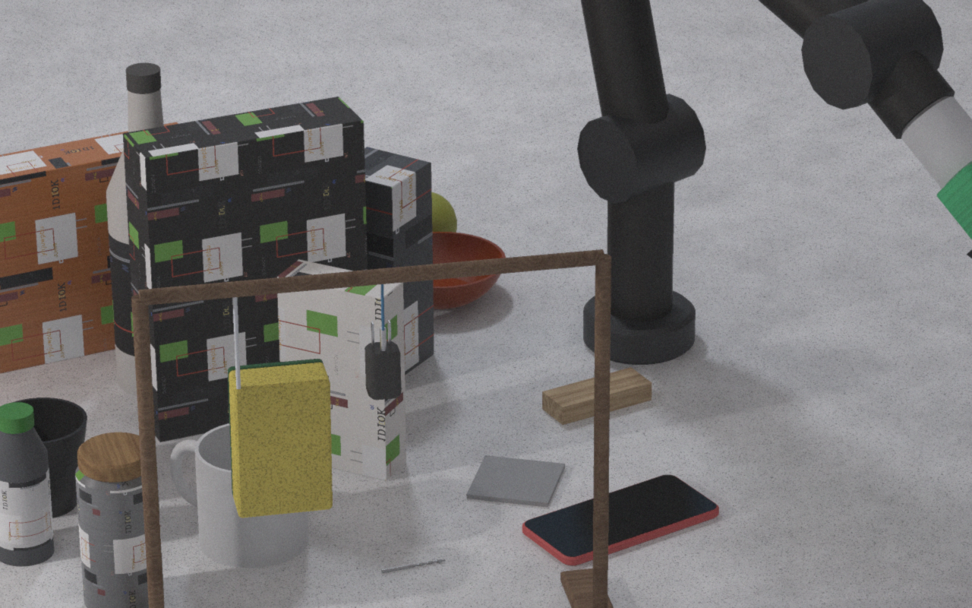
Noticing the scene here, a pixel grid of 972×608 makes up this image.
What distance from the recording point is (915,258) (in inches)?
134.09

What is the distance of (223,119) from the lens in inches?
119.39

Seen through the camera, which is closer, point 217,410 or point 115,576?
point 115,576

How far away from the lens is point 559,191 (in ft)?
11.653

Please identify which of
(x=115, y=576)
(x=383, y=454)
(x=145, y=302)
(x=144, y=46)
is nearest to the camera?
(x=145, y=302)

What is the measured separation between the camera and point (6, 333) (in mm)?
3184

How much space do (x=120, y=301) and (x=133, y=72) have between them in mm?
212

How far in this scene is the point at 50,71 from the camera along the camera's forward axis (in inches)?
151.34

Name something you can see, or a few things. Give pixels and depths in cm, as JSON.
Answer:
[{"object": "plug", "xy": [383, 366], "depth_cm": 264.5}]

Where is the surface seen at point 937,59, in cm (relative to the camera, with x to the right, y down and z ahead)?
(36.7, -19.9, 287.5)

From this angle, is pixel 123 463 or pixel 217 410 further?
pixel 217 410

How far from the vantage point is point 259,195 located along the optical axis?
3018 mm

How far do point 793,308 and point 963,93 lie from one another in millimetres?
563

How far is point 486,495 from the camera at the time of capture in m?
2.982

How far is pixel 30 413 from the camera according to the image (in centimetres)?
284.9

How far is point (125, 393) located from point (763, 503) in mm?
594

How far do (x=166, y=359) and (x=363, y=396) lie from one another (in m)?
0.184

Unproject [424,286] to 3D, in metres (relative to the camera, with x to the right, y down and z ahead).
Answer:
(-0.056, -0.015, 3.183)
